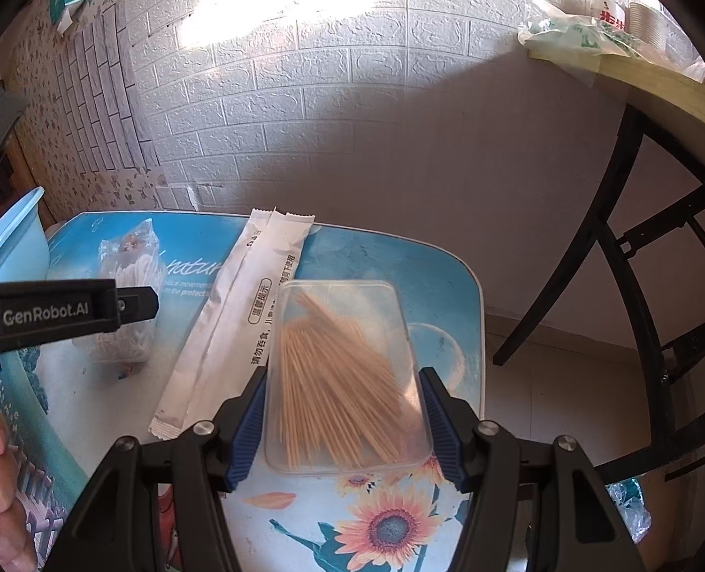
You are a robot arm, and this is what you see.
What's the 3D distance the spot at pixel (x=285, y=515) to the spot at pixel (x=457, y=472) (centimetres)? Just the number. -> 7.8
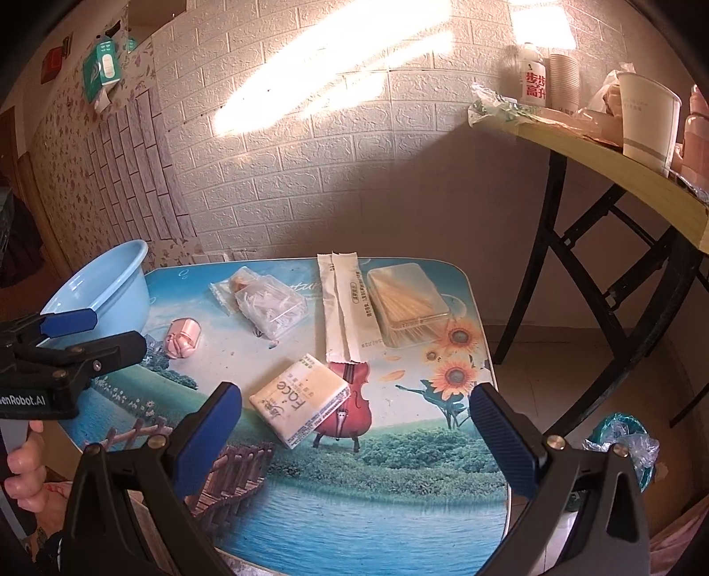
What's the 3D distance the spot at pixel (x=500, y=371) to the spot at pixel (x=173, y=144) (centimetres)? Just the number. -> 132.8
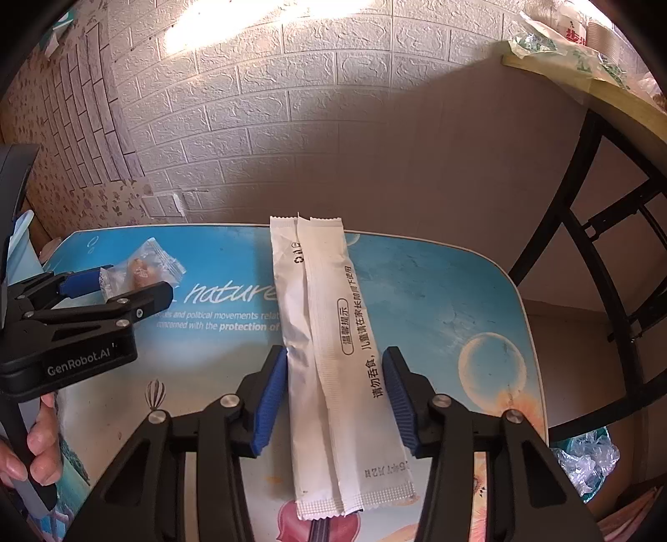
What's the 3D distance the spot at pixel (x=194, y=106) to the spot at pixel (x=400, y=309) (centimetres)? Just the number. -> 61.4
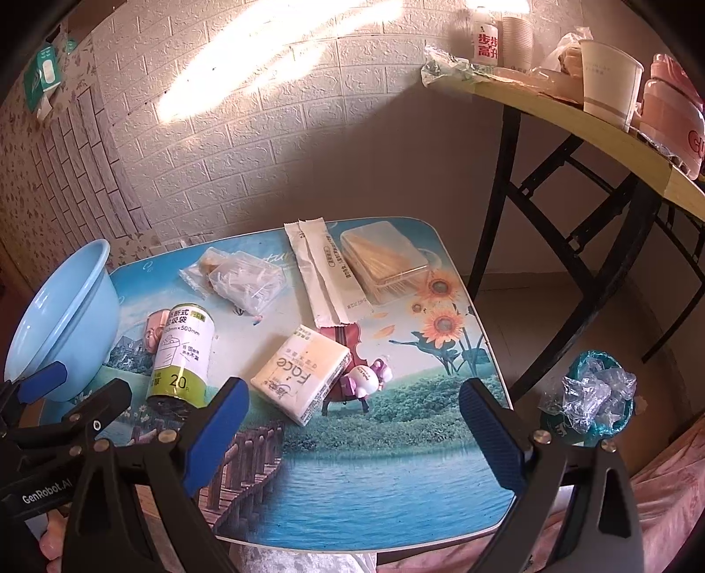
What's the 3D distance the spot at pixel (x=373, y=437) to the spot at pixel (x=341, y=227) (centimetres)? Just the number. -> 26.5
